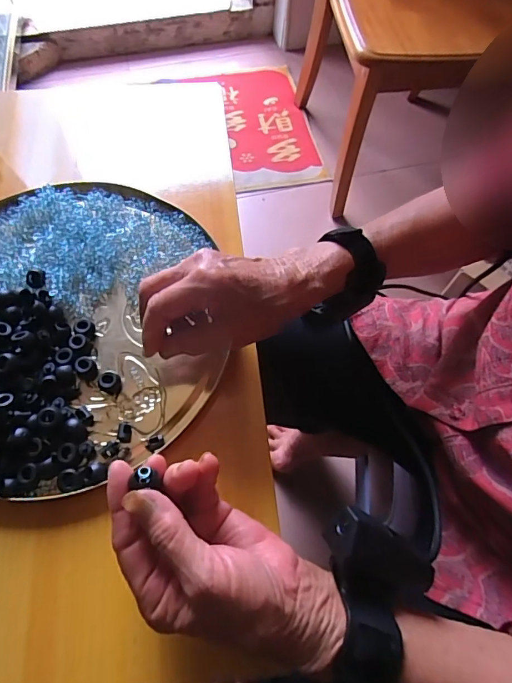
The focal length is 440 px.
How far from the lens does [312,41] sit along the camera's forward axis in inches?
42.20

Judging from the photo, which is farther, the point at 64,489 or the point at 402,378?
the point at 402,378

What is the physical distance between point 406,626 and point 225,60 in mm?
1523

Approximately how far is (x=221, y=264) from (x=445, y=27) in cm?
79.1

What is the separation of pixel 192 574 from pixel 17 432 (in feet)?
0.566

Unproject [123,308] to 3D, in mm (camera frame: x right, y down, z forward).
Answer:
(-120, -31, 392)

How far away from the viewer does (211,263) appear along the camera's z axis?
0.986ft

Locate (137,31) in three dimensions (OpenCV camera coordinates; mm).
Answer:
(-369, -970, 1307)

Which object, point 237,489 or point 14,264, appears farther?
point 14,264

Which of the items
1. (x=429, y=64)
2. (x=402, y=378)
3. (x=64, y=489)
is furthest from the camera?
(x=429, y=64)

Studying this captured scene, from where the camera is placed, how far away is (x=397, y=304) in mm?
499

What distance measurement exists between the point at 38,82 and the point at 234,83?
587mm

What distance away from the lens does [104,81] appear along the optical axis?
1.297 metres

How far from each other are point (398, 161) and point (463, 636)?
1.142m

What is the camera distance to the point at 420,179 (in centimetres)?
121.5

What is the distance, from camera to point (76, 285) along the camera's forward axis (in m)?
0.390

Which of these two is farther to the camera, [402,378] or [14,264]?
[402,378]

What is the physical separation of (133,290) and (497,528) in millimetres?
377

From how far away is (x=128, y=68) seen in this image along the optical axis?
4.262 ft

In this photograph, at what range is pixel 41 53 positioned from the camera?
1.261 metres

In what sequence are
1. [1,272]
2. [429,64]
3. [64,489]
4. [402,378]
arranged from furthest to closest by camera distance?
[429,64], [402,378], [1,272], [64,489]

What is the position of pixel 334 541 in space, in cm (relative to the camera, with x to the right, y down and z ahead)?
(4.9, 12.4, 28.7)

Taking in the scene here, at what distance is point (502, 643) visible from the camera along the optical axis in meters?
0.307
